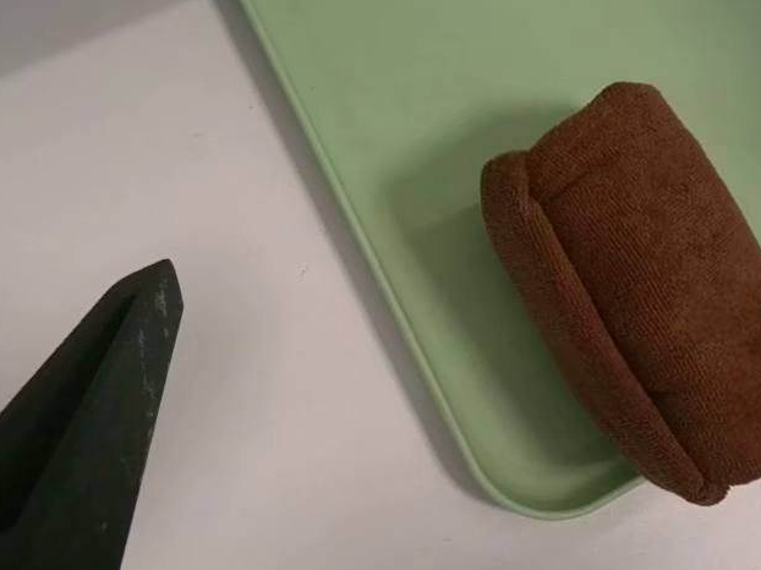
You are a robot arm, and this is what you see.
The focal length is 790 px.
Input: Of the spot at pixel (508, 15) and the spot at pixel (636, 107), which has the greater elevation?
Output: The spot at pixel (636, 107).
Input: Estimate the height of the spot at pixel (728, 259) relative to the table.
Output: 2.4 inches.
